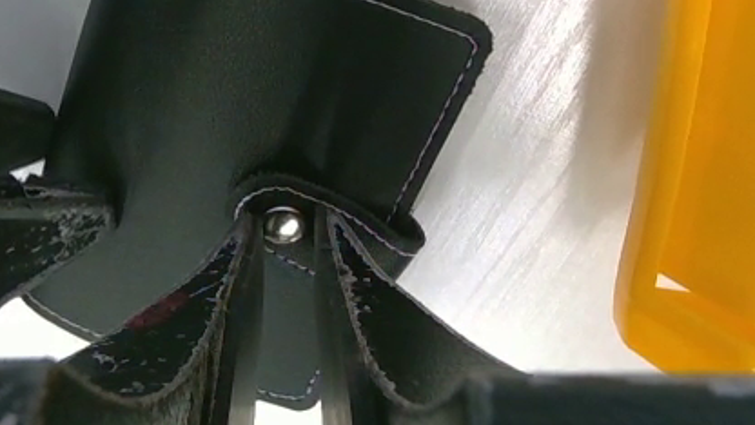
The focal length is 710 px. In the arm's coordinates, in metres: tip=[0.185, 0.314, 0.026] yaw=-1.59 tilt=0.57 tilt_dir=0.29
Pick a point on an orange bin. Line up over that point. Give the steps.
Orange bin: pixel (754, 269)
Going straight down, the gripper lands at: (293, 220)
Error right in the image: about 0.079 m
Error up in the image: about 0.012 m (measured in the arm's xy plane; from this camera angle, the point appears below the landing spot)
Image right, in the arm's axes = (cos(yaw), sin(yaw)) = (cos(-1.59), sin(-1.59)) = (-0.019, -1.000)
Image up, in the arm's axes = (-sin(yaw), cos(yaw)) = (1.000, -0.019)
Move = error right * image right + error up * image up = 0.079 * (-0.019, -1.000) + 0.012 * (1.000, -0.019) = (0.010, -0.079) m
Goal = tip + move = (0.185, 0.314) + (0.010, -0.079) = (0.195, 0.235) m
Distance to move = sqrt(0.010^2 + (-0.079)^2) = 0.080 m
Already lined up (within 0.02 m)? 0.080 >= 0.02, so no
